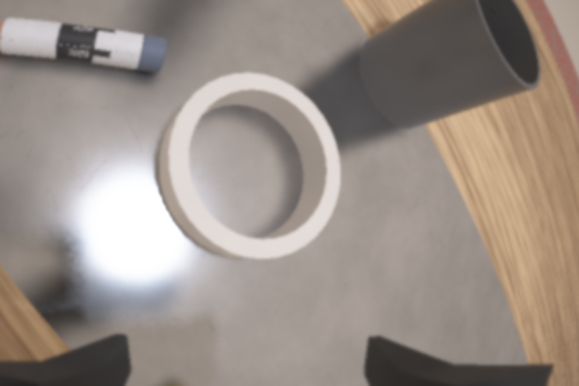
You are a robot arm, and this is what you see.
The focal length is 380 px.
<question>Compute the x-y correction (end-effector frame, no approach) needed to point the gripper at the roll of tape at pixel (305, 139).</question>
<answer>Translate 3.2 centimeters to the right and 6.3 centimeters up.</answer>
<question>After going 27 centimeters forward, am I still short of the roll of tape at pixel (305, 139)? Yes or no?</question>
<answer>No</answer>
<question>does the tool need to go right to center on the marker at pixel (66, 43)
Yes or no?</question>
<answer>No</answer>
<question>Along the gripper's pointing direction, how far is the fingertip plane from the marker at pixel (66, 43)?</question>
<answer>Close to 7.6 centimeters.</answer>
